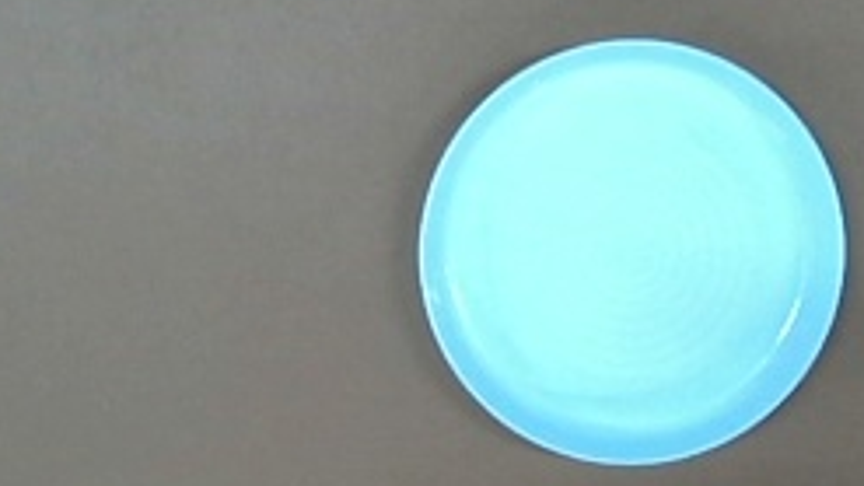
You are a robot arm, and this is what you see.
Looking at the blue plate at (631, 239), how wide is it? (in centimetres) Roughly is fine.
19 centimetres
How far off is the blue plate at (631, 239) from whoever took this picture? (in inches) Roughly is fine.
24 inches
